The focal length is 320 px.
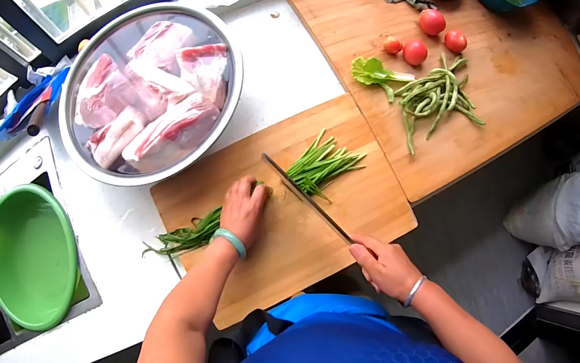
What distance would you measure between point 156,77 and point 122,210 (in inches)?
10.77

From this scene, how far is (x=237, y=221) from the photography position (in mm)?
520

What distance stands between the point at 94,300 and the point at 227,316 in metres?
0.303

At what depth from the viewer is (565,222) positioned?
1037 mm

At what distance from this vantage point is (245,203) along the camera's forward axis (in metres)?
0.527

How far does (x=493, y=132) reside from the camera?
0.653 metres

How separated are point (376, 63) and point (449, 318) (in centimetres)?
50.1

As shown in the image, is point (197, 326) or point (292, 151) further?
point (292, 151)

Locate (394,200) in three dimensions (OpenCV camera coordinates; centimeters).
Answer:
(20.4, 3.5, 61.0)

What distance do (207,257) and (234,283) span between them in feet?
0.408

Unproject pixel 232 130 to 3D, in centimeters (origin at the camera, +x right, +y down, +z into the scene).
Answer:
(-11.2, -10.1, 62.4)

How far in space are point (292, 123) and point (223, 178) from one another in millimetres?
167

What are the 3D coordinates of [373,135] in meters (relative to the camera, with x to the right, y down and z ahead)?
(0.166, -0.092, 0.625)

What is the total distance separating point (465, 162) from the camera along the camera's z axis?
633 millimetres

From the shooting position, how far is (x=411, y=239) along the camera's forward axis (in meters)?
1.747

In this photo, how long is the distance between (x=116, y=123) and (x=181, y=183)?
17.4 cm

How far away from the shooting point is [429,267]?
5.316 ft

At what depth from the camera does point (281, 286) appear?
0.565m

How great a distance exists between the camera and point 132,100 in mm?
547
